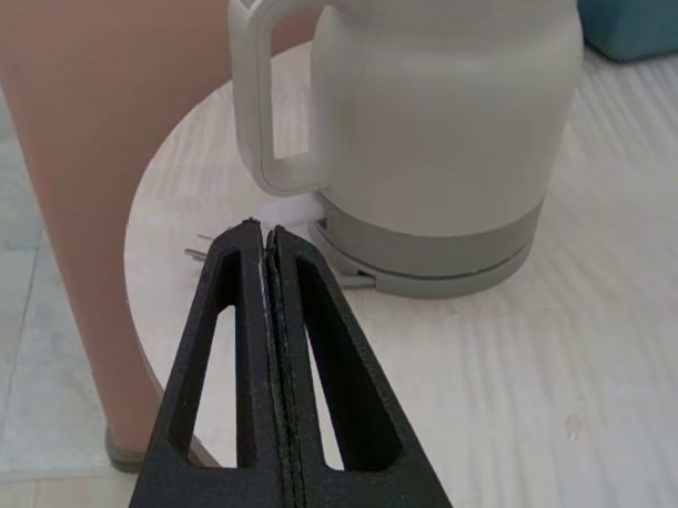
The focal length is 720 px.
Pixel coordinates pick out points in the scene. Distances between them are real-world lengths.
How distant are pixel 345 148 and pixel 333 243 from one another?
0.076 m

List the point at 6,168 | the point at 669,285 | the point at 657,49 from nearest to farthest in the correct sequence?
the point at 669,285 → the point at 657,49 → the point at 6,168

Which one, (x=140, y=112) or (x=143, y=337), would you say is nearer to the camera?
(x=143, y=337)

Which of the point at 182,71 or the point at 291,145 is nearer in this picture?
the point at 291,145

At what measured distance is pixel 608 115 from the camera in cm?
61.6

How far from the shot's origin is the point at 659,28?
0.657 m

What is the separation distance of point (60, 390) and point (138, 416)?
266 mm

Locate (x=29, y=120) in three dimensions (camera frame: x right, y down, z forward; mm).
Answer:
(-340, -149, 756)

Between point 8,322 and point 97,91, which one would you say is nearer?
point 97,91

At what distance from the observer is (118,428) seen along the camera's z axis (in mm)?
1158

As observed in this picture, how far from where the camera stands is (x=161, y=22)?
71.5 centimetres

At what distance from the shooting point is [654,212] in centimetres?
52.6

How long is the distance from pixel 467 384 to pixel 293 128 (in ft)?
0.884

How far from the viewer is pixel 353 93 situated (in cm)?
38.9

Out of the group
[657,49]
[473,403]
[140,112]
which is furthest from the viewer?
[140,112]

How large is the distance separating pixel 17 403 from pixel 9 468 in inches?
5.63

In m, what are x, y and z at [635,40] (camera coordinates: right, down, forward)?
(0.237, -0.175, 0.658)

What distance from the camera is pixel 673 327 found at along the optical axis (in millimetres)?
447

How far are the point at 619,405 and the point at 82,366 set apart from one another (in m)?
1.159

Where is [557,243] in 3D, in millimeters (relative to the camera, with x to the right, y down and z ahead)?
(136, -6, 500)

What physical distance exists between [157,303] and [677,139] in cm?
40.5

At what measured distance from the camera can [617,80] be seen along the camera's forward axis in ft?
2.160

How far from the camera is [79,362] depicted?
136.5 cm
